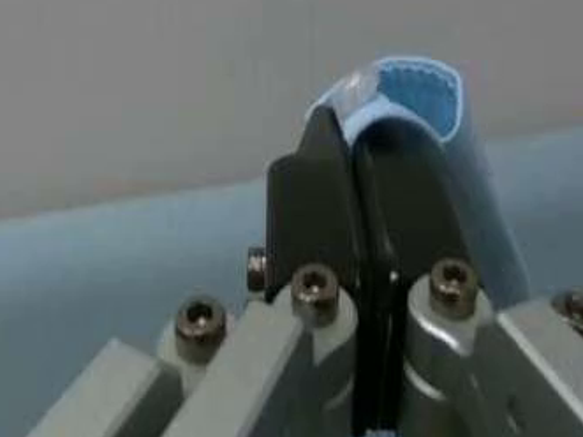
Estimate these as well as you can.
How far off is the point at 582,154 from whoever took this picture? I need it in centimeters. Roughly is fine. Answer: 67 centimeters
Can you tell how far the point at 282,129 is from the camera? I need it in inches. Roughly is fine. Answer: 27 inches
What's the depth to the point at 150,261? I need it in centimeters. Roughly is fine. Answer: 59 centimeters
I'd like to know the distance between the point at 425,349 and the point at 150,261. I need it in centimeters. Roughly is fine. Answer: 52 centimeters
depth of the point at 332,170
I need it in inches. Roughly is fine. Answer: 5 inches
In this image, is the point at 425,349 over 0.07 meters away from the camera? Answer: yes
